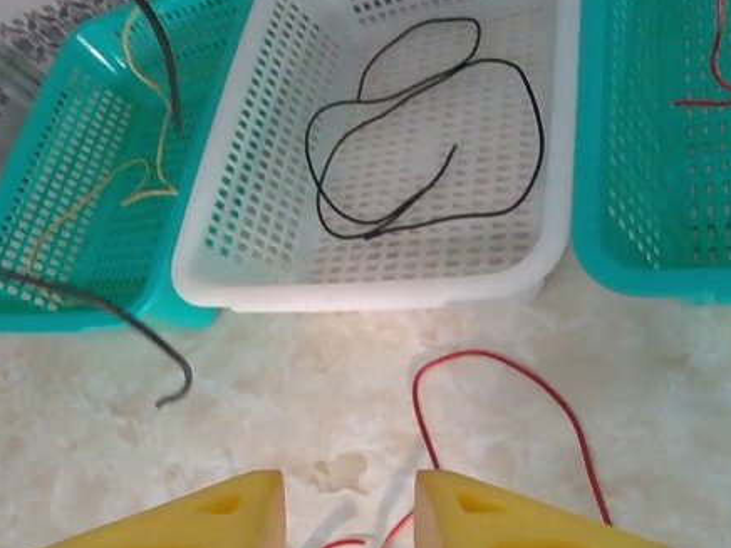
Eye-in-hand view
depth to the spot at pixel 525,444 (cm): 39.7
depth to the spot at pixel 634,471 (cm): 36.5
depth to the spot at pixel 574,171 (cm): 33.9
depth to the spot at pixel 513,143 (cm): 48.5
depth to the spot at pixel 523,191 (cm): 46.4
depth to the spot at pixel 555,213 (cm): 33.4
